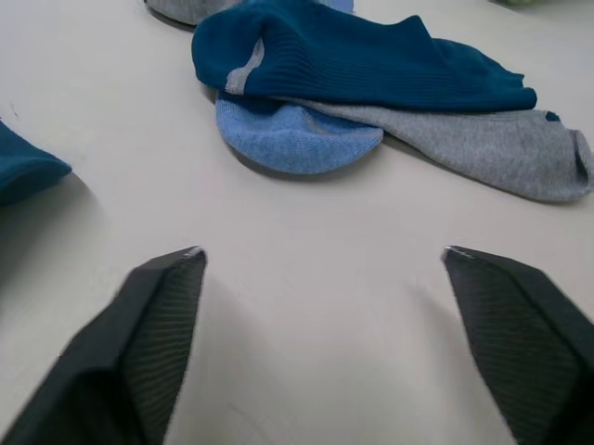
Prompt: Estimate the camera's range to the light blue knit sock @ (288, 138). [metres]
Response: roughly 0.150 m

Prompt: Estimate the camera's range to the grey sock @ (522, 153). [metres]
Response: roughly 0.179 m

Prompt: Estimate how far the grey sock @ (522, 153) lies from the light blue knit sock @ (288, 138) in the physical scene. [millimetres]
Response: roughly 120 mm

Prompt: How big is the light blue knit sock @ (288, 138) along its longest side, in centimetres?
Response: roughly 6.6 cm

